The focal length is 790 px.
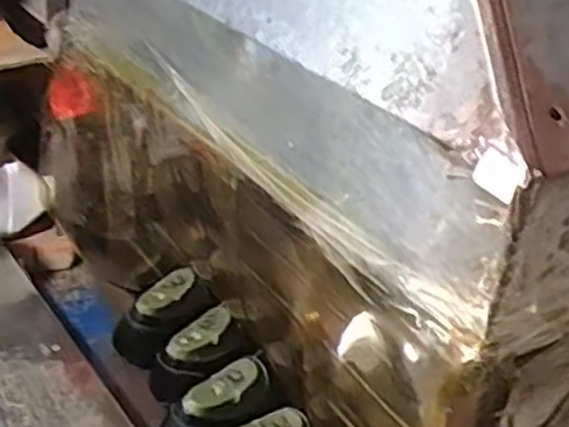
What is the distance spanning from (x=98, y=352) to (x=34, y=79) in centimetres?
35.5

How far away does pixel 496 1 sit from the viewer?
1.793 ft

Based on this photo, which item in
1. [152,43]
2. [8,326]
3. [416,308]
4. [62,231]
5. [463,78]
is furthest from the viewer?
[62,231]

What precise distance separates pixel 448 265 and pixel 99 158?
63.7cm

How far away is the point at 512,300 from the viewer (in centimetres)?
56.0

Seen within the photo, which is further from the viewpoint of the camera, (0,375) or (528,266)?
(0,375)

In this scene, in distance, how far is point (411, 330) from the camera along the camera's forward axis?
2.075ft

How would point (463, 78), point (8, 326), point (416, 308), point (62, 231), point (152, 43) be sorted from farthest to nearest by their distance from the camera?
point (62, 231) → point (8, 326) → point (152, 43) → point (416, 308) → point (463, 78)

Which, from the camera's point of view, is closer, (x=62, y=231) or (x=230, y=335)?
(x=230, y=335)

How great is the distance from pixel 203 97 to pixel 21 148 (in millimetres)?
398

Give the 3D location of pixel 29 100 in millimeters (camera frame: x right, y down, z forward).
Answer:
(-332, -147, 1014)

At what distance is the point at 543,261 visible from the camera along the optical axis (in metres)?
0.562

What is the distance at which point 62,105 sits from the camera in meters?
1.006

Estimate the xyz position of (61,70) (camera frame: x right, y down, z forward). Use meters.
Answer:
(-0.283, -0.181, 0.990)

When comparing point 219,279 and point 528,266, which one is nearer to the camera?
point 528,266

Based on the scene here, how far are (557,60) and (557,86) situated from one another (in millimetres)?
20

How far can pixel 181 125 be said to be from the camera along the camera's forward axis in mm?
834

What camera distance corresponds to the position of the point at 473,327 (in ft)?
1.883

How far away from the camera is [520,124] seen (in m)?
0.520

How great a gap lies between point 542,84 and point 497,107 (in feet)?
0.126

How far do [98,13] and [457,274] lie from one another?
0.559 m

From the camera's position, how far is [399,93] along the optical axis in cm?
57.6

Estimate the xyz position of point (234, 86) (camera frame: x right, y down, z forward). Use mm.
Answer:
(-47, -119, 743)
